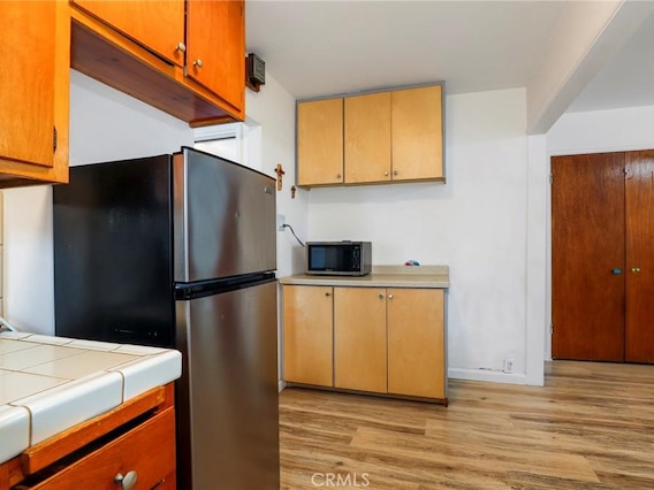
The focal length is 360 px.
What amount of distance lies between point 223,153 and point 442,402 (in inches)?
93.9

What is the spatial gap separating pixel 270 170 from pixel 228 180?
4.87 ft

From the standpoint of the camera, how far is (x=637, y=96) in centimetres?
302

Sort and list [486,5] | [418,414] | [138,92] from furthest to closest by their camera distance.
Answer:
1. [418,414]
2. [486,5]
3. [138,92]

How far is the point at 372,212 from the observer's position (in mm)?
3215

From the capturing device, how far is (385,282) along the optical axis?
255 cm

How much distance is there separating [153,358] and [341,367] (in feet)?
6.63

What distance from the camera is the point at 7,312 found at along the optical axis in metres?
1.13

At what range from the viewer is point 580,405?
249cm

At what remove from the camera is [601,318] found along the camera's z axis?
3.44m

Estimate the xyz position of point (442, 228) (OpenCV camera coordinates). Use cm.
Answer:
(98, -14, 307)

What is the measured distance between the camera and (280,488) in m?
1.61

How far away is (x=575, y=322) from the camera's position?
350 centimetres

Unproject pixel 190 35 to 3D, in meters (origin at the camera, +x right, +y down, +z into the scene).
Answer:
(-0.48, -0.74, 1.29)

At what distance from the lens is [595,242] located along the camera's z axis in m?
3.44

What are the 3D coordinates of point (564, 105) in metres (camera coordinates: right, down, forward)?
(1.44, -0.85, 2.18)

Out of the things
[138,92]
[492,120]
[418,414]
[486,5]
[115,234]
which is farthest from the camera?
[492,120]

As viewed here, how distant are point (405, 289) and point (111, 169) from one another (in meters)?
1.94

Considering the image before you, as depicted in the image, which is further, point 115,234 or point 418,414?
point 418,414

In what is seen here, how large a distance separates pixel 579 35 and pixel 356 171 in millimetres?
1594

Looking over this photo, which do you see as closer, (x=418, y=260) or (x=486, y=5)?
(x=486, y=5)

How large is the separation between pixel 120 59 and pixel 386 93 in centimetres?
211

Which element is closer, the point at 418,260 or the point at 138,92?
the point at 138,92
